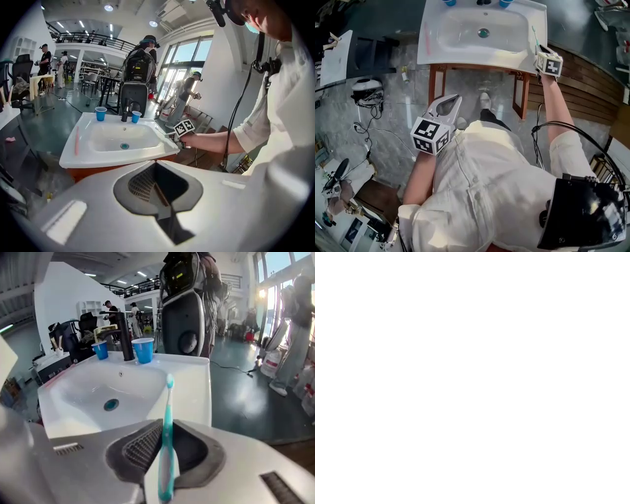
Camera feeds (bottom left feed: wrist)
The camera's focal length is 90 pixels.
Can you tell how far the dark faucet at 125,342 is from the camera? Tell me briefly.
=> About 320 millimeters.
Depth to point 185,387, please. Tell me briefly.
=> It's 187 millimeters away.
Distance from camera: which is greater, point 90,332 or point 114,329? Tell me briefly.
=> Point 90,332 is the farther one.
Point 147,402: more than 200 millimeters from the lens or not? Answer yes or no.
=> yes
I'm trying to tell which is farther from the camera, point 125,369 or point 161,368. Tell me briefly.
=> Point 125,369 is farther.
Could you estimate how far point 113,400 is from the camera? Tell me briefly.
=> 337 millimeters, roughly.
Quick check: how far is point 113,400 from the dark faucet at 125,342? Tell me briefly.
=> Around 222 millimeters.
